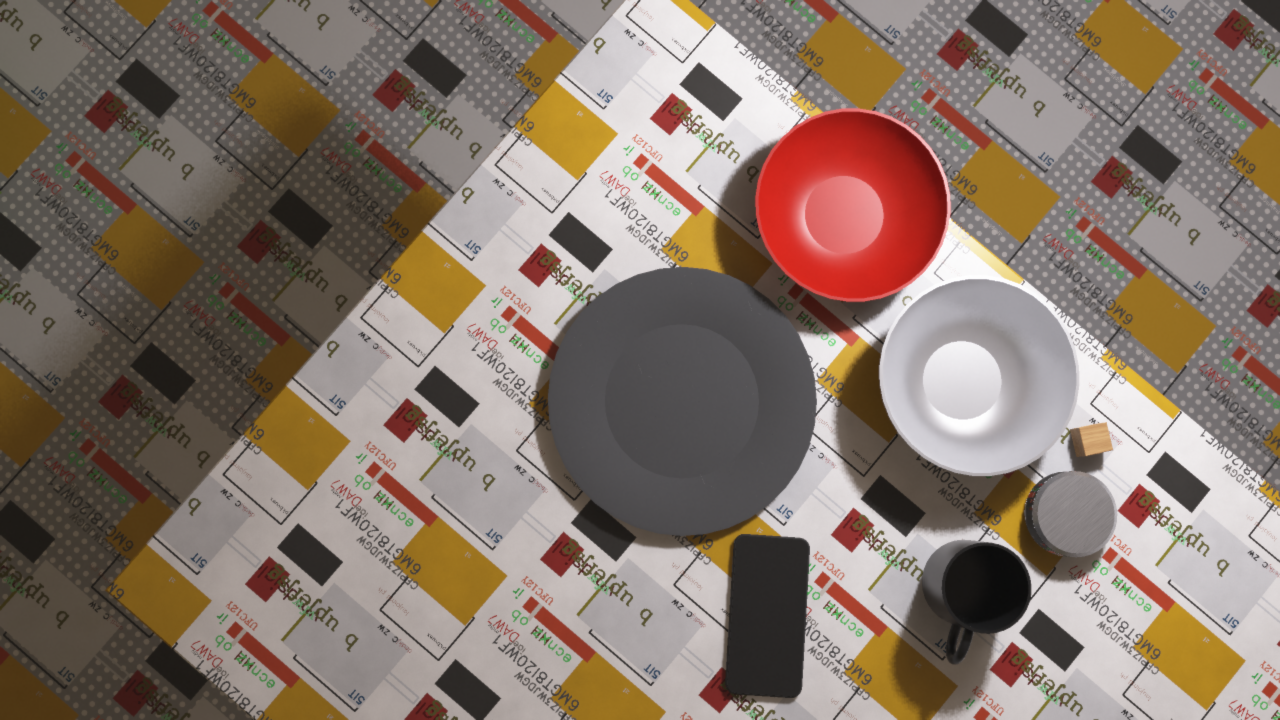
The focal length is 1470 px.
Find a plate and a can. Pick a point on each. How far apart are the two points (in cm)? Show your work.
Plate: pixel (682, 401), depth ≈ 148.0 cm
Can: pixel (1071, 514), depth ≈ 145.0 cm
Offset across the image ≈ 39.9 cm
Depth offset = 148.0 - 145.0 = 3.0 cm
Total distance = sqrt(offset across the image^2 + depth offset^2) = sqrt(39.9^2 + 3.0^2) = 40.0 cm
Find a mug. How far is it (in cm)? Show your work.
Position in the image: (975, 590)
Opposite edges: (932, 610), (1029, 575)
Size in the image = sqrt((1029 - 932)^2 + (610 - 575)^2) = 103 px
Physical size ≈ 9.9 cm
Depth = focal length * physical size / size in the image = 1470 * 9.9 / 103 = 141.3 cm
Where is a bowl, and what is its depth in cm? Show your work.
Position in the image: (853, 204)
Opposite edges: (756, 205), (949, 205)
Size in the image = 949 - 756 = 193 px
Physical size ≈ 19.2 cm
Depth = focal length * physical size / size in the image = 1470 * 19.2 / 193 = 146.2 cm
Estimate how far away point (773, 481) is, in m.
1.465
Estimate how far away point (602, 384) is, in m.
1.478
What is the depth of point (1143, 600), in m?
1.479
